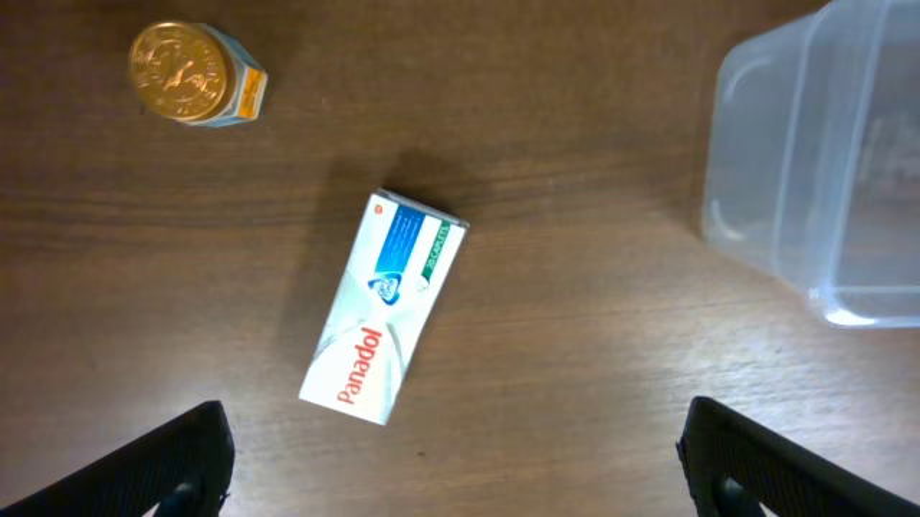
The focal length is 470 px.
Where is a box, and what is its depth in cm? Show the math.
Location: (384, 310)
Endpoints: (346, 412), (422, 204)
Apparent size = √((422 - 346)² + (412 - 204)²) = 221 px
Actual size ≈ 12.2 cm
Depth = focal length · actual size / apparent size = 470 · 12.2 / 221 = 25.9 cm
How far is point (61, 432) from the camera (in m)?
0.28
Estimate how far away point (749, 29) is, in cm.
24.6
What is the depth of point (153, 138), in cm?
24.5
